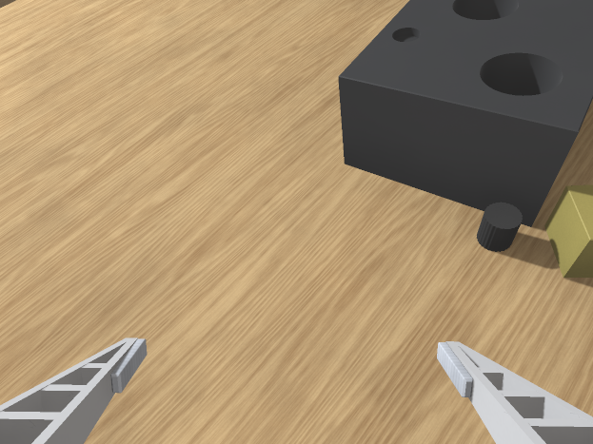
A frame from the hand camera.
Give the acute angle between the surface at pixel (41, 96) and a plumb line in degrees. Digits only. 90
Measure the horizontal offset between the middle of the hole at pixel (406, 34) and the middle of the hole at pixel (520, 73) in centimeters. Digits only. 7
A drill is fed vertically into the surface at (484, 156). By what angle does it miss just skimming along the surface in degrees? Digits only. 0
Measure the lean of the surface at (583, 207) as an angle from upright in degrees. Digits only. 89
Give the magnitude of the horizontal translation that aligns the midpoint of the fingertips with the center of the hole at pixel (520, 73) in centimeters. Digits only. 17
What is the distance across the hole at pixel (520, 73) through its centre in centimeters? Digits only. 3
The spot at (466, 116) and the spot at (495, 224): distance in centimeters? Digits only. 5
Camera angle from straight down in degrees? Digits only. 39
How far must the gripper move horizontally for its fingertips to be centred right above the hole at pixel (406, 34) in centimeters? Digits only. 19
